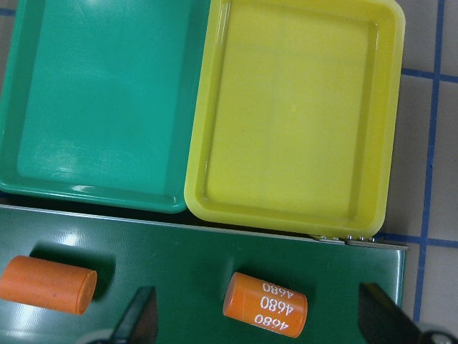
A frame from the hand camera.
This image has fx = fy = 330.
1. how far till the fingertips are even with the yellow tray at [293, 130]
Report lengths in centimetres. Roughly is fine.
31 cm.
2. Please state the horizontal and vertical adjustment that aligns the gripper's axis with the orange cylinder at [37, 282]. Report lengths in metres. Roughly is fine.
Move the gripper 0.21 m left and 0.07 m down.
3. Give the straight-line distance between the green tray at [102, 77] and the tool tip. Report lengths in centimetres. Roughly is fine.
Roughly 38 cm.
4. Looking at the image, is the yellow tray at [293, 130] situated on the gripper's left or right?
Easy: right.
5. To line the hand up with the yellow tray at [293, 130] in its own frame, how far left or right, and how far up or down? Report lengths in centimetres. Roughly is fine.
In the gripper's own frame, pointing the fingers straight at the yellow tray at [293, 130] calls for a shift of 7 cm right and 8 cm up.
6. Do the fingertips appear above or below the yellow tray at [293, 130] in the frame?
The fingertips appear below the yellow tray at [293, 130] in the frame.
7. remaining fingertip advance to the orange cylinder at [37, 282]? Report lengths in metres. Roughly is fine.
That'd be 0.17 m.
